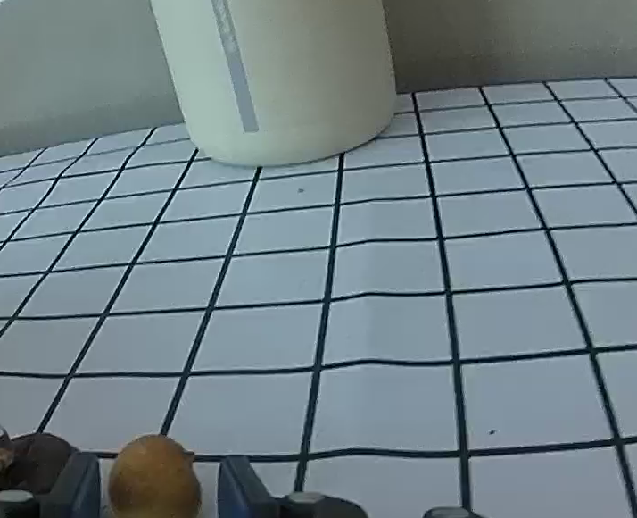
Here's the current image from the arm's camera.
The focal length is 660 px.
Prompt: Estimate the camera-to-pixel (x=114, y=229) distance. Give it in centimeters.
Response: 34.0

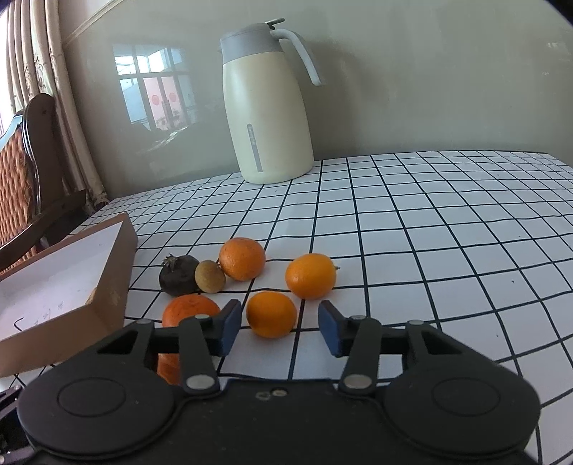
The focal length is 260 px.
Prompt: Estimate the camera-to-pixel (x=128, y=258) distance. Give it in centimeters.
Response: 28.3

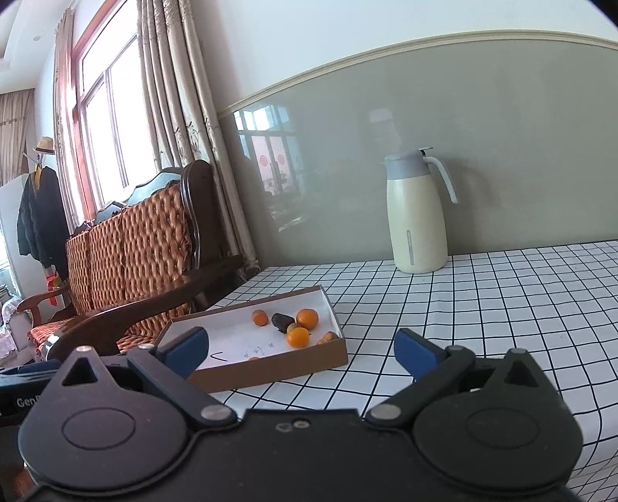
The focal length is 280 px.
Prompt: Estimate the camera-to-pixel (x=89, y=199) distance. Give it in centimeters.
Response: 163.9

